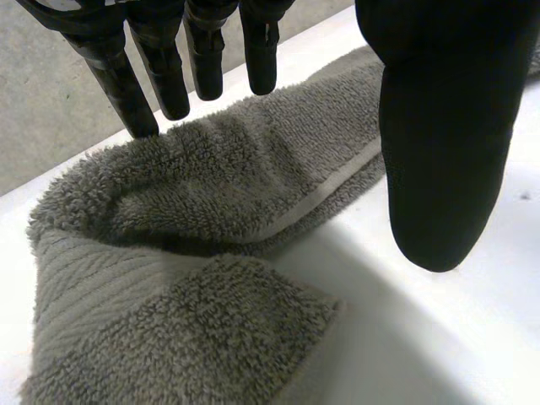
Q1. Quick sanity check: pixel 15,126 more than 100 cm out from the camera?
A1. nope

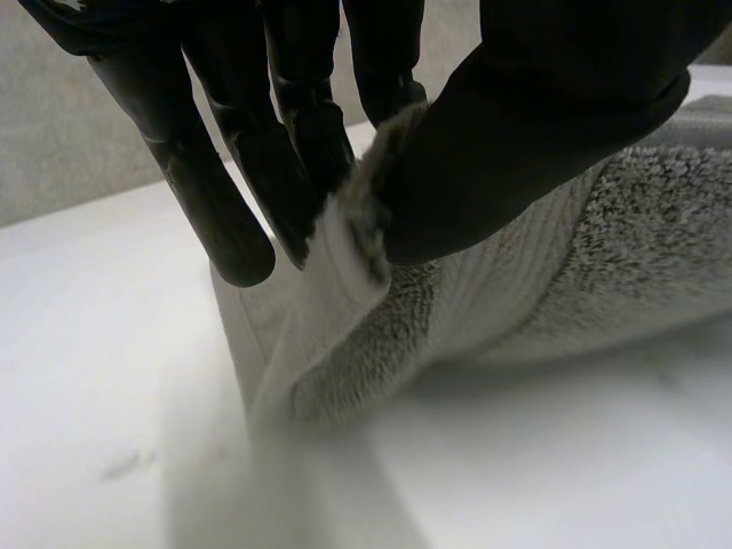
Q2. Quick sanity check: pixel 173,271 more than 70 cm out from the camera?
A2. nope

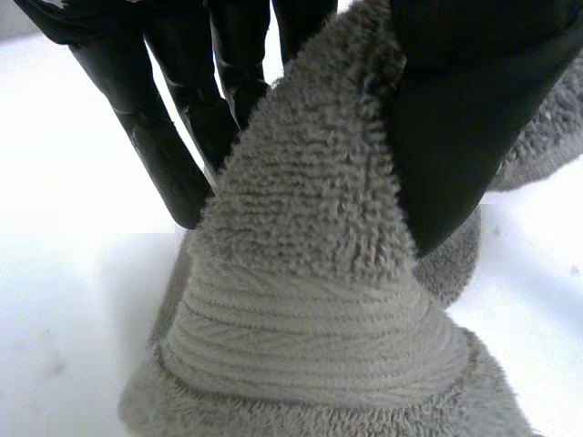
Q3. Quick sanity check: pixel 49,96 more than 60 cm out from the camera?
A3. nope

